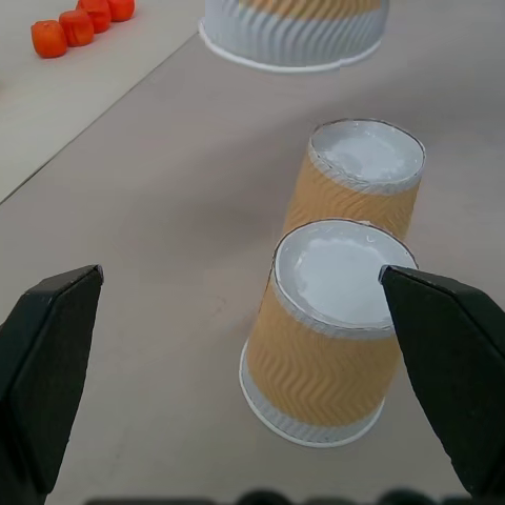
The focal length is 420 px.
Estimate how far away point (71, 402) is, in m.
0.079
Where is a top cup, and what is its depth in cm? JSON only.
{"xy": [274, 36], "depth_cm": 14.9}
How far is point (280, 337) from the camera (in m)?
0.149
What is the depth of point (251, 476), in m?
0.177
